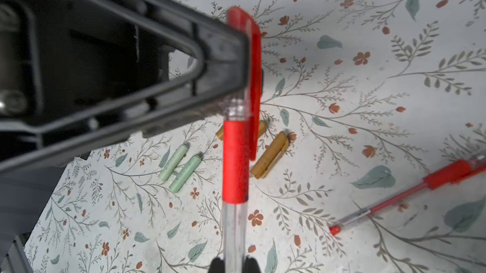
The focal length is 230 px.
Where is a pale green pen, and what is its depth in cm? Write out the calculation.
Position in the image: (181, 151)
Opposite edges: (160, 180), (185, 145)
Apparent size = √((185 − 160)² + (180 − 145)²) = 43 px
True size ≈ 5.8 cm
Depth = focal length × true size / apparent size = 230 × 5.8 / 43 = 31.0 cm
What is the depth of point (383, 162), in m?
0.20
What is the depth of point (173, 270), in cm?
27.2
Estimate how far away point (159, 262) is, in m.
0.28
